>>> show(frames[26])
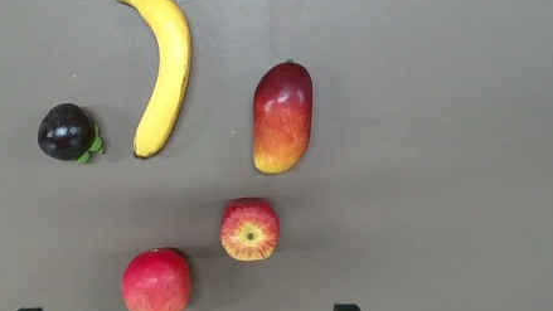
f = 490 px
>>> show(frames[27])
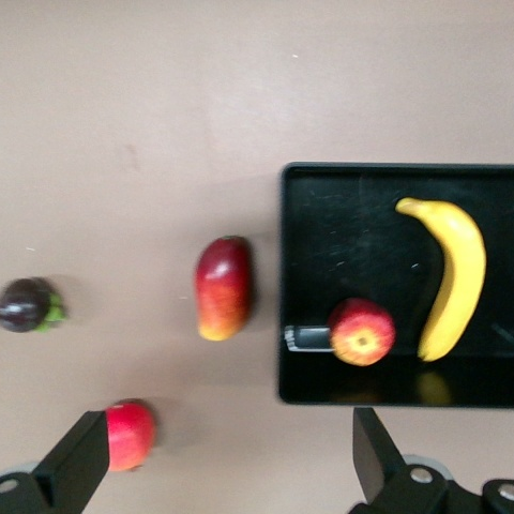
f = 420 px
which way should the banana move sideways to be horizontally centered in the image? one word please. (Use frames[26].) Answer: Right.
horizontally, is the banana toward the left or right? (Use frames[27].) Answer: Right.
